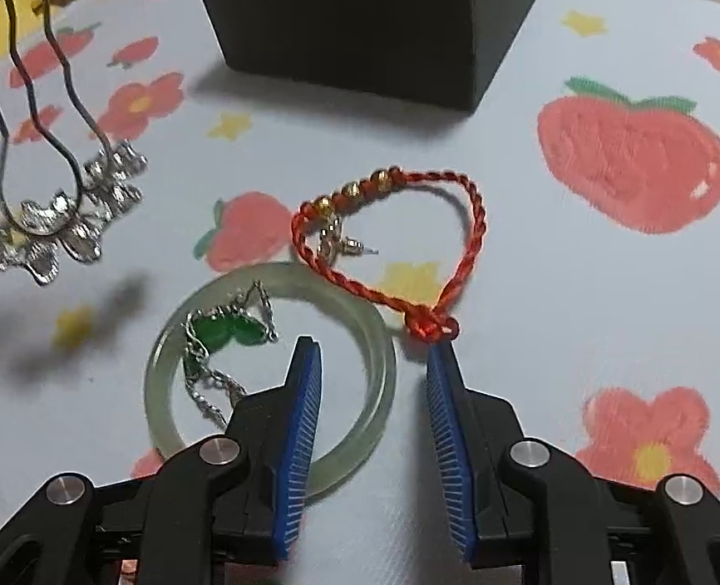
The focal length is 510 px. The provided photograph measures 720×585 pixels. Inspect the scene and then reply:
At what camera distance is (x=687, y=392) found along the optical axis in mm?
117

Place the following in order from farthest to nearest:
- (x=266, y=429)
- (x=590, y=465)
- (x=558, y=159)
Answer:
(x=558, y=159) → (x=590, y=465) → (x=266, y=429)

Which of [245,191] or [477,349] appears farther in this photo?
[245,191]

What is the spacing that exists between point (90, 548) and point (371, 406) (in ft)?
0.273

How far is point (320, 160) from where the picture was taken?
185 millimetres

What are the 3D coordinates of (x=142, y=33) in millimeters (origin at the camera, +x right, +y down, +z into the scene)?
(-145, -164, 281)

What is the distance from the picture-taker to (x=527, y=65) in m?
0.200

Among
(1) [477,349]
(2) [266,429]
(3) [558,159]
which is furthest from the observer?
(3) [558,159]

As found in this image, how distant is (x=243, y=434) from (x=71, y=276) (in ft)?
0.422

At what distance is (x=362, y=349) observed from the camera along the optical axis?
14.1 cm

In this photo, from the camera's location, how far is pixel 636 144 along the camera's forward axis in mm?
166

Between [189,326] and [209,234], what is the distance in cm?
3.8

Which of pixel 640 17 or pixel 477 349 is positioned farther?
pixel 640 17

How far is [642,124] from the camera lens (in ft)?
0.563

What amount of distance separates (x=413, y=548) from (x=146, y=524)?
0.071m

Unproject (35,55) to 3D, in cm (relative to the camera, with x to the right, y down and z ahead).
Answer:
(-25.5, -17.4, 30.6)

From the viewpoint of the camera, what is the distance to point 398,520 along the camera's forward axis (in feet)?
0.377

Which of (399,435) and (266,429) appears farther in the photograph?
(399,435)

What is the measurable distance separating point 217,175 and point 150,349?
75 mm

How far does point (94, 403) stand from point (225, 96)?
5.84 inches

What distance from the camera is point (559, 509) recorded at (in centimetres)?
6.6

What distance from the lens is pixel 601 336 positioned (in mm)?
131

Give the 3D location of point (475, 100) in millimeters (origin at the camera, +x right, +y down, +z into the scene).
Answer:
(44, -72, 182)
